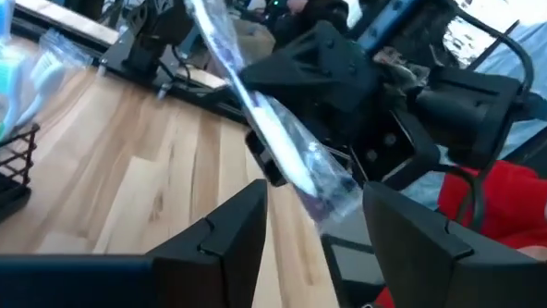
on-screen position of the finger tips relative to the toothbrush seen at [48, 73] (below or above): Below
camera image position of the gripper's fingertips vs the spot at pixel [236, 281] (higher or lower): Higher
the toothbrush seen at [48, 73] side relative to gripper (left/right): Left
